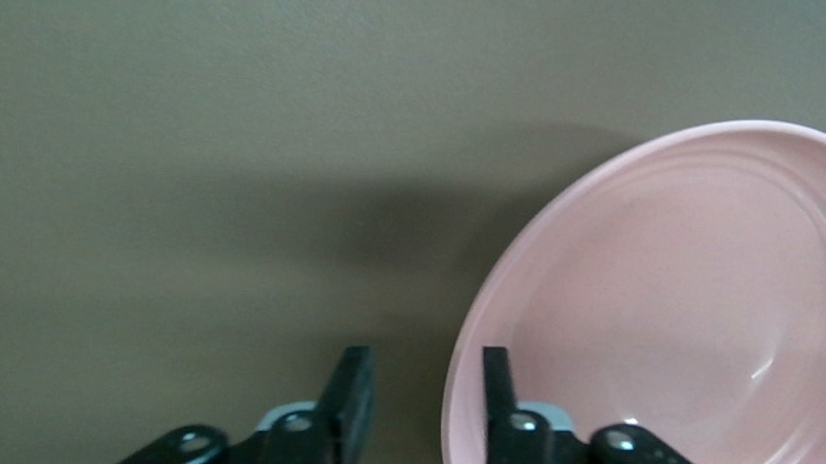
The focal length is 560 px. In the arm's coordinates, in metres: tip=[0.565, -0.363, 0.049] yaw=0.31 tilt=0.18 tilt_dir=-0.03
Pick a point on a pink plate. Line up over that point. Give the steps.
Pink plate: pixel (710, 292)
Going straight down, the gripper lands at: (409, 306)
Offset right in the picture ≈ 0.121 m
Offset up in the picture ≈ 0.001 m
Picture right, in the arm's axes = (cos(yaw), sin(yaw)) = (cos(0.31), sin(0.31)) = (0.952, 0.305)
Picture up, in the arm's axes = (-sin(yaw), cos(yaw)) = (-0.305, 0.952)
Move = offset right · picture right + offset up · picture up = 0.121 · (0.952, 0.305) + 0.001 · (-0.305, 0.952) = (0.115, 0.038) m
Goal = tip + move = (0.565, -0.363) + (0.115, 0.038) = (0.680, -0.325) m
Distance to move = √(0.115² + 0.038²) = 0.121 m
Already lined up (within 0.02 m)? 0.121 ≥ 0.02, so no
